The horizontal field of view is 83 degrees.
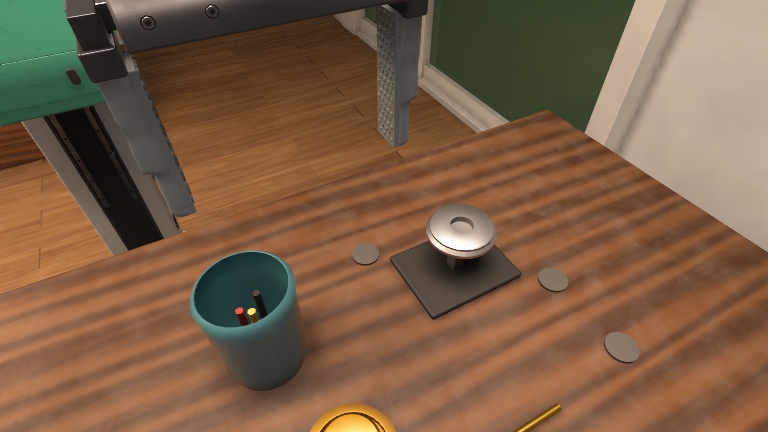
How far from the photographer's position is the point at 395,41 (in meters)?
0.207

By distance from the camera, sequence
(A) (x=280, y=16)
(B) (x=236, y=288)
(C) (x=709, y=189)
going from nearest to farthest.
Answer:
(A) (x=280, y=16), (B) (x=236, y=288), (C) (x=709, y=189)

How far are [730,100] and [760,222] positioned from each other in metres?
0.410

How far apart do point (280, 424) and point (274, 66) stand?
9.272 feet

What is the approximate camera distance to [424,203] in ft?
2.826

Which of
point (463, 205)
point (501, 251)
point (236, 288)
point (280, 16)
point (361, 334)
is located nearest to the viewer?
point (280, 16)

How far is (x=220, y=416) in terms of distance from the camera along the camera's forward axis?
1.870 ft

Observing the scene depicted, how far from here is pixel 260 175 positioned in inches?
84.64

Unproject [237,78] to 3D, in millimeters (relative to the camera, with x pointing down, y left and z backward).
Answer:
(-911, 971, -2868)

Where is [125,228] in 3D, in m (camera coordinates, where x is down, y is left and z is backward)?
(0.033, 0.691, -1.157)

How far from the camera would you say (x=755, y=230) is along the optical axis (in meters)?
1.431

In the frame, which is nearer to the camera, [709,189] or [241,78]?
[709,189]

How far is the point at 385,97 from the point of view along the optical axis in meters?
0.238

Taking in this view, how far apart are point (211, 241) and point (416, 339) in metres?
0.414

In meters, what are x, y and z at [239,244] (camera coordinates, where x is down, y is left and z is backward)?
(0.052, 0.262, -0.785)

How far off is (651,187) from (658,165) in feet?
3.009

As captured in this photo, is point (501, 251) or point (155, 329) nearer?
point (155, 329)

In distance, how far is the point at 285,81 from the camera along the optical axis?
2838mm

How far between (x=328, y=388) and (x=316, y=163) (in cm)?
172.0

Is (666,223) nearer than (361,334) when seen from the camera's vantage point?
No

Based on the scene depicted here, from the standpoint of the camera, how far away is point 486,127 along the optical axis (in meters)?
2.379

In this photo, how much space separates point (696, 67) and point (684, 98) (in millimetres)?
107

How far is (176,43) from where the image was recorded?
5.90 inches
